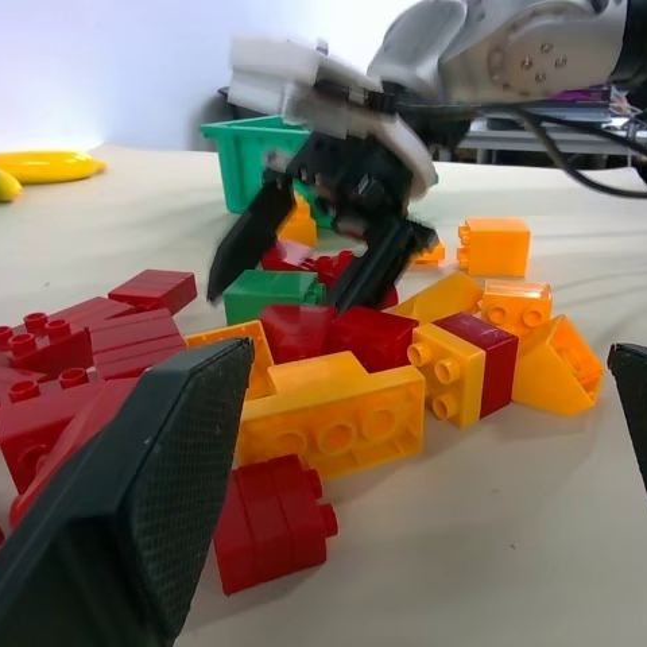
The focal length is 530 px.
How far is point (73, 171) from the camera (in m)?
0.622
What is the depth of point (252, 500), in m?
0.151
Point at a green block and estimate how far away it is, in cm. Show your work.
Location: (262, 289)
Endpoints: (224, 301), (317, 279)
Apparent span = √((317 - 224)² + (301 - 279)²) = 96 px
True span ≈ 4.5 cm
Depth = focal length × true span / apparent span = 530 × 4.5 / 96 = 24.8 cm
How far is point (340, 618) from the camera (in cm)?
14.0
